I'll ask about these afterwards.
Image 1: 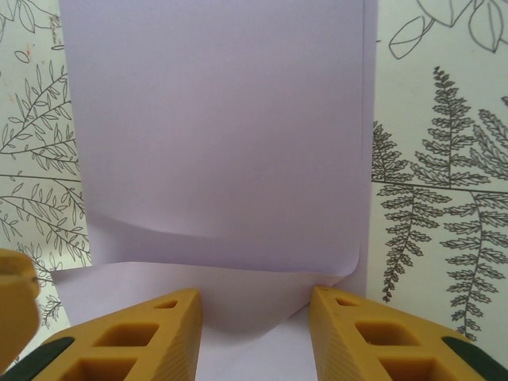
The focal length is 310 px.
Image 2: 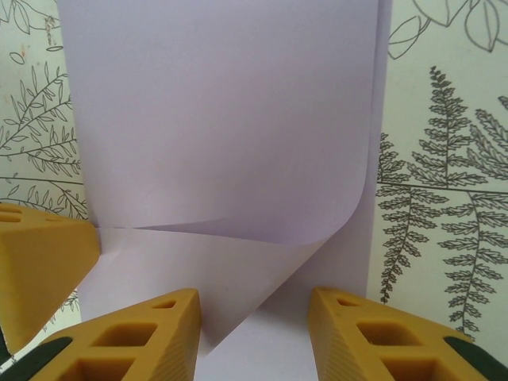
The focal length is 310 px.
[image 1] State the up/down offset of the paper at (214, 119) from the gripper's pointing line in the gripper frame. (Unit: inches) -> 1.9 inches up
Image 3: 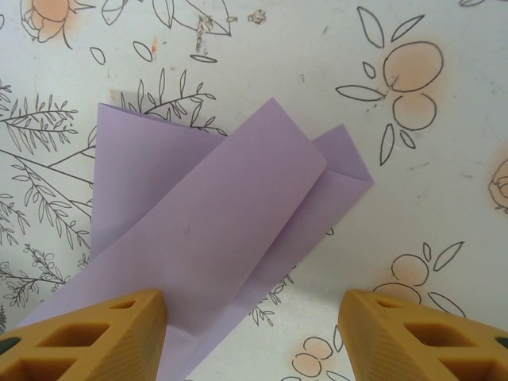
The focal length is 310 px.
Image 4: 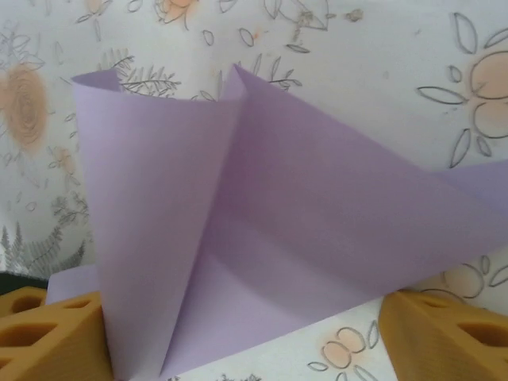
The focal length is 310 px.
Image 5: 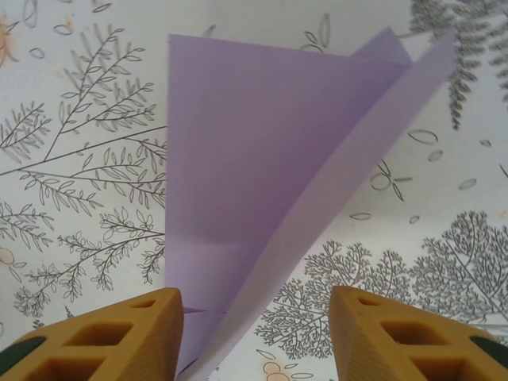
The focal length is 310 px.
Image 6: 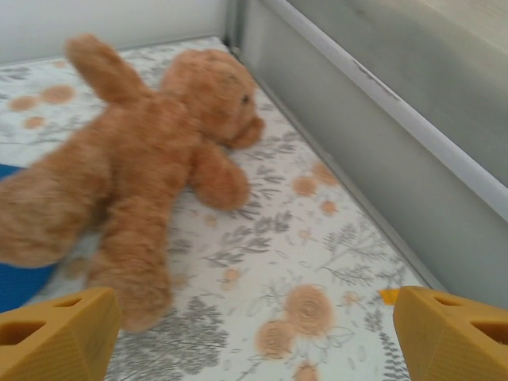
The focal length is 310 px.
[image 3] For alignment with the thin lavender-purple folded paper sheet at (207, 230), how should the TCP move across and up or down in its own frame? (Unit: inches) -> 0.5 inches left / 0.9 inches up
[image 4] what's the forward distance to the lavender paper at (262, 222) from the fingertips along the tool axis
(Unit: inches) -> Around 0.7 inches
